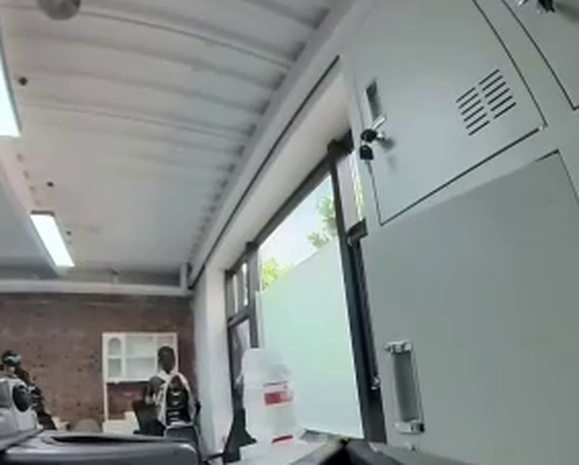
Input: Check which of pixel (x=457, y=218) and pixel (x=238, y=287) is farther from the camera.
A: pixel (x=238, y=287)
B: pixel (x=457, y=218)
Output: A: pixel (x=238, y=287)
Input: From the camera's point of view, which is nearer: pixel (x=295, y=308) or pixel (x=350, y=232)?
A: pixel (x=295, y=308)
B: pixel (x=350, y=232)
Output: B: pixel (x=350, y=232)
Input: What's the depth of pixel (x=91, y=111) in this frame?
A: 1.15m
B: 1.93m
C: 3.24m
Output: B: 1.93m
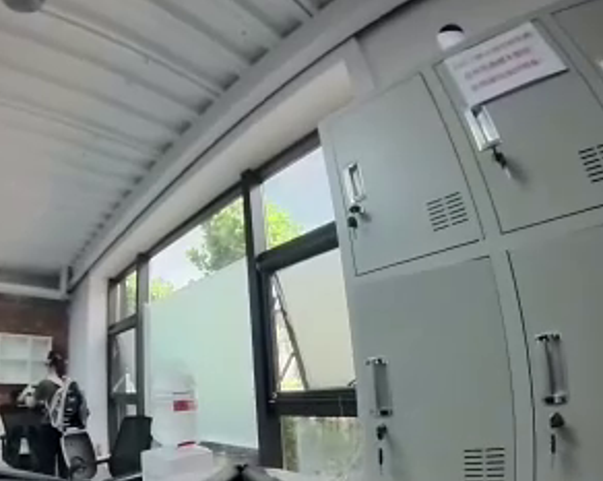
Input: Check which of pixel (x=453, y=217) and pixel (x=50, y=314) is farther from the camera.
A: pixel (x=50, y=314)
B: pixel (x=453, y=217)
Output: A: pixel (x=50, y=314)
Input: From the camera's point of view, which is nearer: pixel (x=411, y=252) or pixel (x=40, y=91)?
A: pixel (x=411, y=252)
B: pixel (x=40, y=91)
Output: A: pixel (x=411, y=252)
Input: What's the depth of pixel (x=160, y=174) in this frame?
A: 0.25m
B: 1.06m
C: 2.17m
D: 0.52m
Output: C: 2.17m
